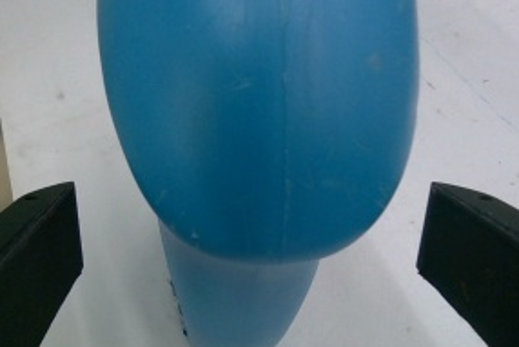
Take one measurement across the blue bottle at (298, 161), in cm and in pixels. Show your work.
True span ≈ 4.1 cm
Endpoints: (127, 161), (407, 161)
Apparent span = 407 - 127 = 280 px
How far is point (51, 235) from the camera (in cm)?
8.1
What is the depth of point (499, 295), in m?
0.074
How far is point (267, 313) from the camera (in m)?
0.107
